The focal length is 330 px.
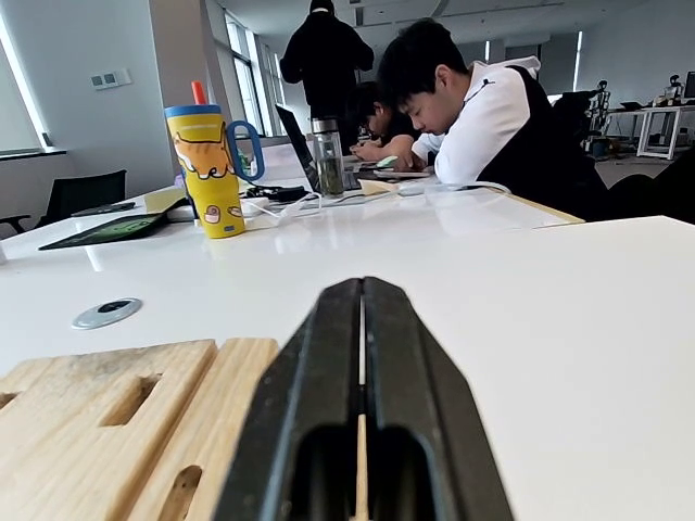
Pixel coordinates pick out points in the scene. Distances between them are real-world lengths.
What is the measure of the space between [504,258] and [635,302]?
4.88 inches

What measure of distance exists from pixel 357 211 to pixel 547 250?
1.232ft

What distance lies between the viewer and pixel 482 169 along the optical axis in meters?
0.73

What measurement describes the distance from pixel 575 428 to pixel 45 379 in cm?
29.3

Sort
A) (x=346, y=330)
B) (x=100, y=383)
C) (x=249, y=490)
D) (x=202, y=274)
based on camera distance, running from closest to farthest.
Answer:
1. (x=249, y=490)
2. (x=346, y=330)
3. (x=100, y=383)
4. (x=202, y=274)

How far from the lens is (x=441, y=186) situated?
76.6 cm

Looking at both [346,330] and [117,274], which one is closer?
[346,330]

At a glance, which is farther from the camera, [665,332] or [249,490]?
[665,332]

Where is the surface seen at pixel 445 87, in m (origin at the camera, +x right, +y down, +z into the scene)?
(0.232, -0.479, 0.840)

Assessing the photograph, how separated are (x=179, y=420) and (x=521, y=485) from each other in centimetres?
15.5

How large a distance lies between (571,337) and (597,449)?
0.09 metres

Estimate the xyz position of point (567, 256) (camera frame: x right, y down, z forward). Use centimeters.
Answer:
(22.1, -2.0, 34.2)

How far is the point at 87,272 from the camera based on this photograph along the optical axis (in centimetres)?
47.2

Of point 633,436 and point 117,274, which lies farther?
point 117,274

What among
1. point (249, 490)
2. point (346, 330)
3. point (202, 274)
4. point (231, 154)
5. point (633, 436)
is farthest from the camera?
point (231, 154)

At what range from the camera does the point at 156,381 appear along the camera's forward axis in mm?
187

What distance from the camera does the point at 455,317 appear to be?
258 millimetres

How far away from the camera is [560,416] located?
0.16m

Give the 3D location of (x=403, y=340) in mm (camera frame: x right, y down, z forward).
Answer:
(10, 14, 69)

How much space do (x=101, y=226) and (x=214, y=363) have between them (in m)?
0.84

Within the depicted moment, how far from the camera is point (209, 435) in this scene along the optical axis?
0.484 feet

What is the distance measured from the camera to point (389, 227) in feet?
1.71

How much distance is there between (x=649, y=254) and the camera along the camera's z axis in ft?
1.06
